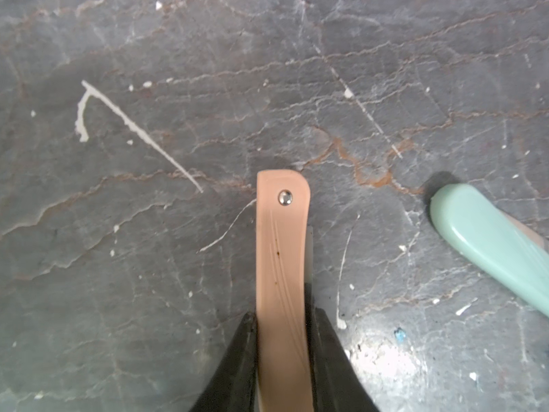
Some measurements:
> How far is the rivet @ (x=285, y=198) from the pink knife @ (x=281, y=249), in centimeters? Just the number.
1.8
> How far is the spot at pixel (x=532, y=230) from the spot at pixel (x=346, y=302), in centimeters? Just the number.
8.6
> How far is the spot at pixel (x=362, y=54) from the spot at pixel (x=507, y=155), in centimeters? Just the number.
7.5
> How far is the spot at pixel (x=199, y=256) from the spot at pixel (x=182, y=75), in centimeters? Just the number.
7.2
> Work out how far the rivet @ (x=285, y=198) is from the camera's viewpoint. [centimeters] Just the number.
8.9
> Would the pink knife @ (x=281, y=249) be more than 6 centimetres from the camera in this shot?
Yes
> Would you say the spot at pixel (x=532, y=230) sits under 20 centimetres away from the camera?
Yes
> Distance of the spot at pixel (x=507, y=155) from the lens, in centimeters? Just the number.
9.5
